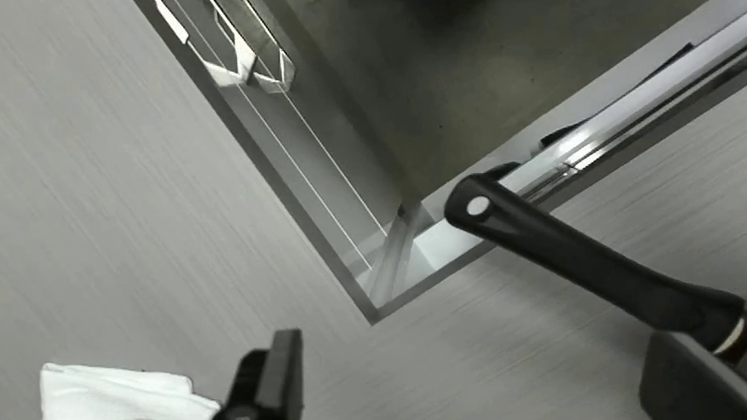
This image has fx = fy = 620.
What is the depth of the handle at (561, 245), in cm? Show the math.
True span: about 18.4 cm
Opposite edges: (452, 192), (739, 333)
Span in pixels = sqrt((739 - 452)^2 + (333 - 192)^2) = 320 px
Distance = focal length * true span / span in pixels = 620 * 18.4 / 320 = 35.6 cm
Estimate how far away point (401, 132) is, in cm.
135.2
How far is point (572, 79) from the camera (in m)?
1.274
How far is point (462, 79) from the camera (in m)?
1.312
